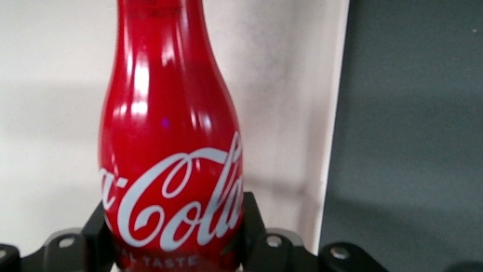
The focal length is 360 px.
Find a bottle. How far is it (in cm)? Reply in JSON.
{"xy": [169, 143], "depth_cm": 10.5}
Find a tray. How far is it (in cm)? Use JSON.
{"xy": [4, 159], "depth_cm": 22.7}
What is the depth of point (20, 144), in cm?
22.3
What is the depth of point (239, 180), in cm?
12.0
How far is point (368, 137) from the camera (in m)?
0.176
